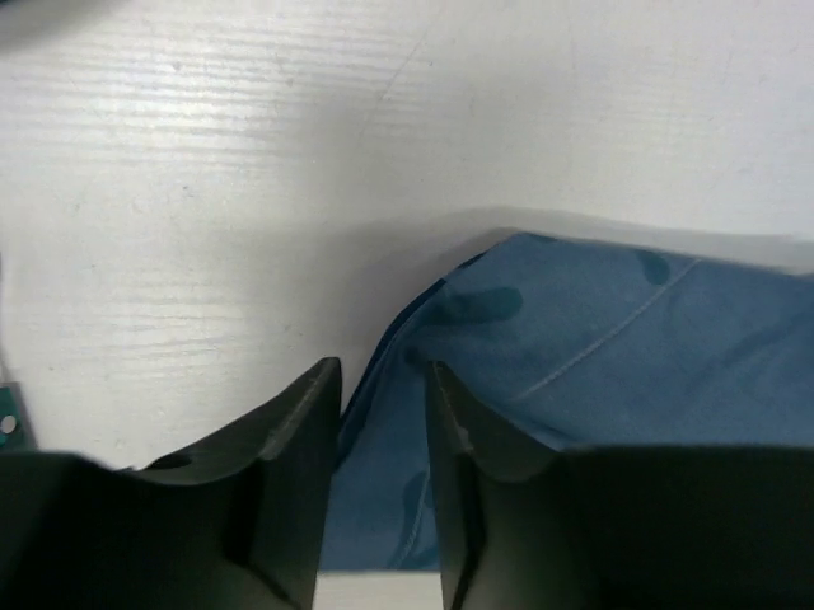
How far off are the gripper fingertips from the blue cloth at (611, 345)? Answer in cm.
7.7 cm
